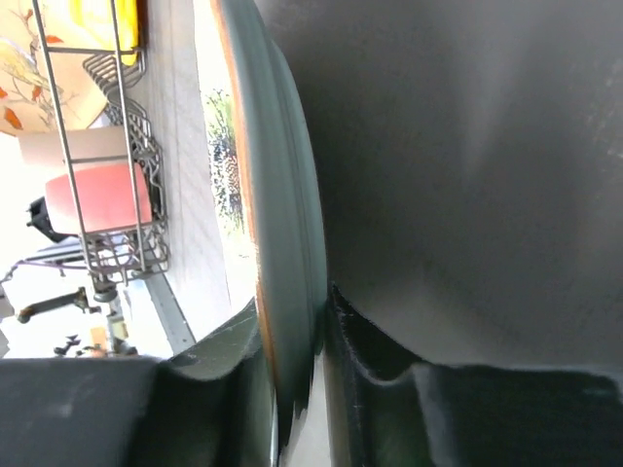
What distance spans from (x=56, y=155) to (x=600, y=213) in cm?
57.3

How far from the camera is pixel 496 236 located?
0.340ft

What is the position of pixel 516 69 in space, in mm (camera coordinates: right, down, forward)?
(49, -40, 90)

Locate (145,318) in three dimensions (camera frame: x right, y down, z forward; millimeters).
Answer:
(-351, 173, 804)

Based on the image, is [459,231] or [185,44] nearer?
[459,231]

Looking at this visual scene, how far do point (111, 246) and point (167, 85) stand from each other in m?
0.24

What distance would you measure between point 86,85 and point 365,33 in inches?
22.51

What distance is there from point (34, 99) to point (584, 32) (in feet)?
2.14

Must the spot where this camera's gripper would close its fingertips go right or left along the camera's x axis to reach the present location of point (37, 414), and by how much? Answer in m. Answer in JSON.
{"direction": "left", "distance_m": 0.019}

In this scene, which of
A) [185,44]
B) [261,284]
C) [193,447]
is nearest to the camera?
[193,447]

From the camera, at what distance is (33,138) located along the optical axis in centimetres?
48.2

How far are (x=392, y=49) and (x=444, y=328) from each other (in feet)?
0.30

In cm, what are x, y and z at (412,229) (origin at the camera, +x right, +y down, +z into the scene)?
(3.4, -0.3, 13.0)

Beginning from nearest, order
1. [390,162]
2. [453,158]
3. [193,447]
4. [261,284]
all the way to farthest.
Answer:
[193,447] → [261,284] → [453,158] → [390,162]

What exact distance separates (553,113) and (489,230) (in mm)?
33

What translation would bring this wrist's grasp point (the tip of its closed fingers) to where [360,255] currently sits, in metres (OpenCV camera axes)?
(0.024, -0.013, 0.008)

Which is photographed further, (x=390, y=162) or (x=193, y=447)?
(x=390, y=162)

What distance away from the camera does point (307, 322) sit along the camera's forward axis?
0.10 metres

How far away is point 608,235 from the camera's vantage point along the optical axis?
0.08 metres

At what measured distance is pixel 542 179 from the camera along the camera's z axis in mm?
90

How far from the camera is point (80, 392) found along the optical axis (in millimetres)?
32

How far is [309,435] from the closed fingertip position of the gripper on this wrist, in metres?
0.13

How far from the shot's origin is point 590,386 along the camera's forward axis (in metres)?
0.03

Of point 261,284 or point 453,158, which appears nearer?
point 261,284

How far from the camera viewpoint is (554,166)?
3.44 inches

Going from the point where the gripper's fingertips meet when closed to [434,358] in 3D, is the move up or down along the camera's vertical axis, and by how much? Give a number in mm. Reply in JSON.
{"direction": "down", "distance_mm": 22}

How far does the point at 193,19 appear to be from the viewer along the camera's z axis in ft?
0.88
